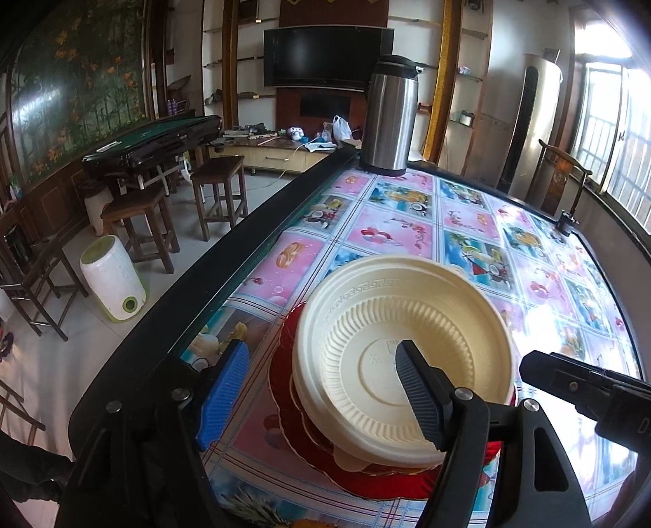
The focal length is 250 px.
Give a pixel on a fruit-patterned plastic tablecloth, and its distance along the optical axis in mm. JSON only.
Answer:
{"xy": [412, 232], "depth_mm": 392}

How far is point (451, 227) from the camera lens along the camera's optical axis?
0.421 metres

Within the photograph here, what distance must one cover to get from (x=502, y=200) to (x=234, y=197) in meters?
1.628

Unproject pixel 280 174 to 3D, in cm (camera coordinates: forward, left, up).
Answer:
(234.4, 43.1, 87.7)

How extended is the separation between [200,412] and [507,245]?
0.516m

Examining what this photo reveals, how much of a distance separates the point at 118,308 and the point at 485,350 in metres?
1.433

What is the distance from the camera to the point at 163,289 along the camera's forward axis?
3.917ft

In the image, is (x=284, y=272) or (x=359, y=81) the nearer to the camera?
(x=284, y=272)

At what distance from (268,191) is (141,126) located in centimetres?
172.7

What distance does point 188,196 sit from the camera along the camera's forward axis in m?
2.094

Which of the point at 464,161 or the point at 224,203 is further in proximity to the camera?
the point at 464,161

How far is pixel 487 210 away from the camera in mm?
506

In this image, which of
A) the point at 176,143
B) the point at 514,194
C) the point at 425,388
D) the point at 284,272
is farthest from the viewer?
the point at 514,194

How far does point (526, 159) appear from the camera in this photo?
1.400 m

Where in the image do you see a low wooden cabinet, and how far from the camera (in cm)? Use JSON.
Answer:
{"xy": [270, 156], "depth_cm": 223.6}

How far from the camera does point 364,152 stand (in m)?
0.591

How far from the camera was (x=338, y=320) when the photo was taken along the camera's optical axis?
0.579 feet

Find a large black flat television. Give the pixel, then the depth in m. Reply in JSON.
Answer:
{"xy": [328, 57], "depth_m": 1.769}

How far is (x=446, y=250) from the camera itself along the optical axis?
36.4cm

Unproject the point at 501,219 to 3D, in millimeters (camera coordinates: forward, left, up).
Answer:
(482, -408, 108)
